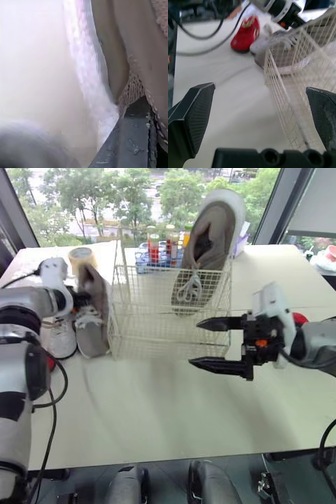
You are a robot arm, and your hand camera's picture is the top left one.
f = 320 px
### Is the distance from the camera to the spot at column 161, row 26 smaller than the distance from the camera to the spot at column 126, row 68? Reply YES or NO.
YES.

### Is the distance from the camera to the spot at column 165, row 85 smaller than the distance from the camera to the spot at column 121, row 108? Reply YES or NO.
YES.

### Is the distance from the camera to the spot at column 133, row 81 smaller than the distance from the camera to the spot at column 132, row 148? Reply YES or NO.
NO.

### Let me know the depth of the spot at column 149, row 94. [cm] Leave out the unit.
7.4

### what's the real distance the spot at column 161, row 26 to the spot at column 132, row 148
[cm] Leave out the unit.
2.7

